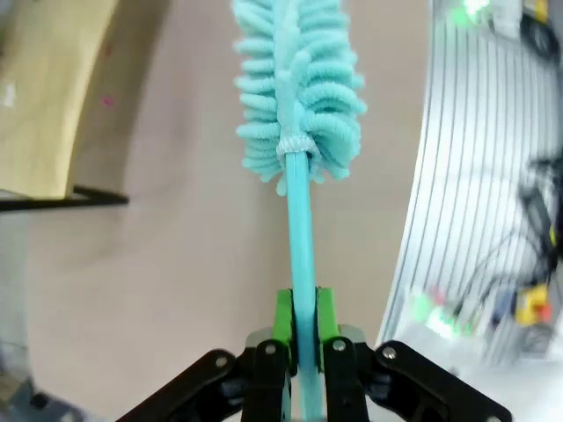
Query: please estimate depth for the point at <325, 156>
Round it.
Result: Approx. 14 cm
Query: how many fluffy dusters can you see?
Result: there's just one fluffy duster.
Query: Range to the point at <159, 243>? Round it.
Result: Approx. 42 cm
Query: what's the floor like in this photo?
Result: it's a plain pinkish-beige floor.
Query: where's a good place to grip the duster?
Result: by its smooth stick
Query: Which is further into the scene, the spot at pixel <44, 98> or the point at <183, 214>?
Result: The point at <183, 214>
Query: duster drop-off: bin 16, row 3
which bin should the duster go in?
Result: it should go in bin 16.
